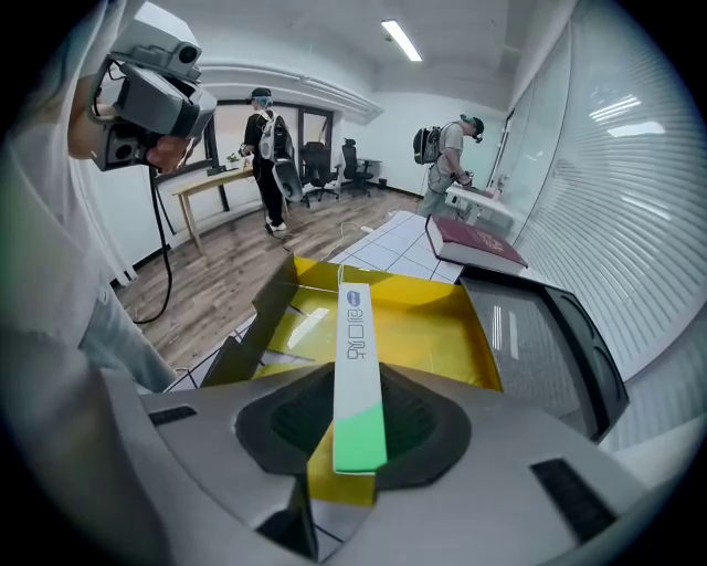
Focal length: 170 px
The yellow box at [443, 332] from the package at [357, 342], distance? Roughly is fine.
14 cm

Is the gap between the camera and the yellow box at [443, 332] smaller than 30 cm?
Yep

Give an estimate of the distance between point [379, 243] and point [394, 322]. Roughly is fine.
19 cm

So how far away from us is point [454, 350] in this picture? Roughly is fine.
17 cm

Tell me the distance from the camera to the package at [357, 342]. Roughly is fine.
10 cm

